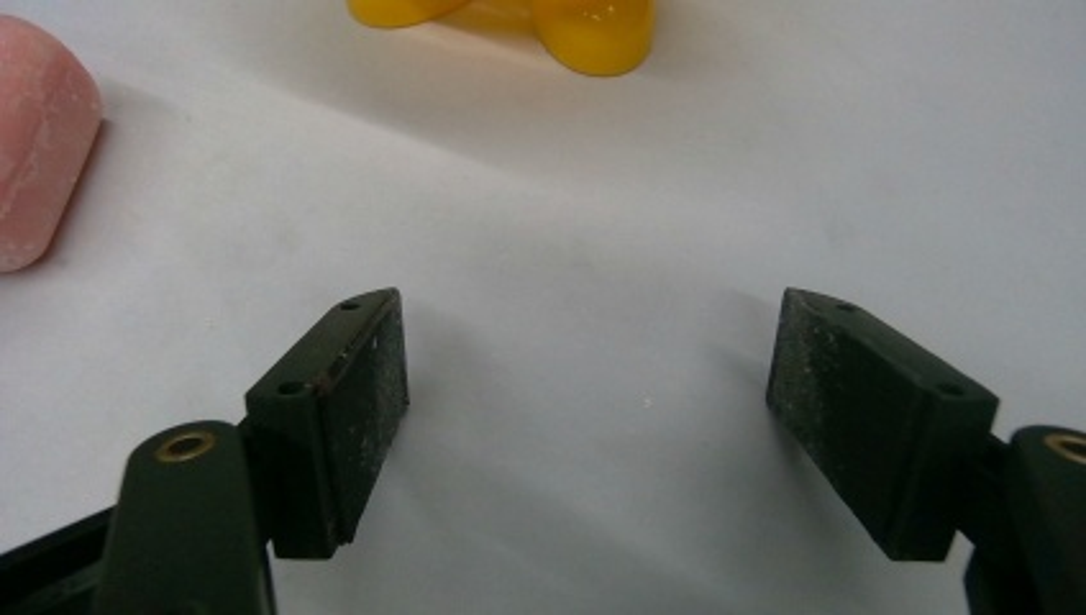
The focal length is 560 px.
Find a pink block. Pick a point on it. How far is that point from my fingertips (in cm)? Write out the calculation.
Where the fingertips would meet: pixel (585, 350), depth ≈ 11.2 cm
Pink block: pixel (39, 155), depth ≈ 11.3 cm
Ahead = object depth - fingertip depth = 11.3 - 11.2 = 0.1 cm
Right of the fingertips ≈ -11.1 cm
Down from the fingertips ≈ -4.0 cm
Total distance = √(ahead² + right² + down²) = √(0.1² + (-11.1)² + (-4.0)²) = 11.8 cm
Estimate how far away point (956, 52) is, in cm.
15.0
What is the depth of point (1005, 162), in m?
0.132
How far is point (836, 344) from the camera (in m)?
0.078
